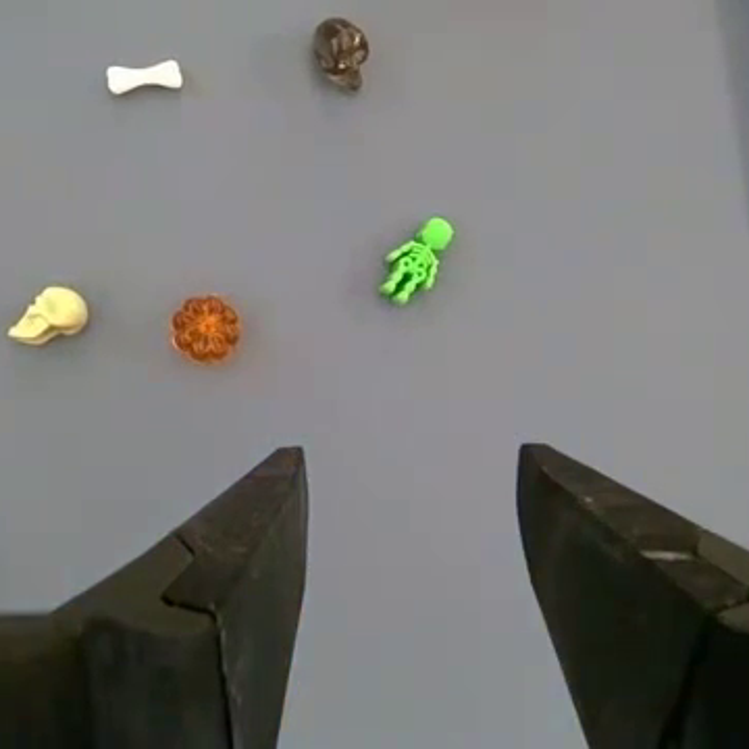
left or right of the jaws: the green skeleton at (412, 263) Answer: Right
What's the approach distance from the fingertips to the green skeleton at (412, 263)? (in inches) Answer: 5.9 in
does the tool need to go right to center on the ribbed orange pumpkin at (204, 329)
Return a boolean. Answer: False
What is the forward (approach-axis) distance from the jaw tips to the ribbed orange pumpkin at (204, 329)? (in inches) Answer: 4.9 in
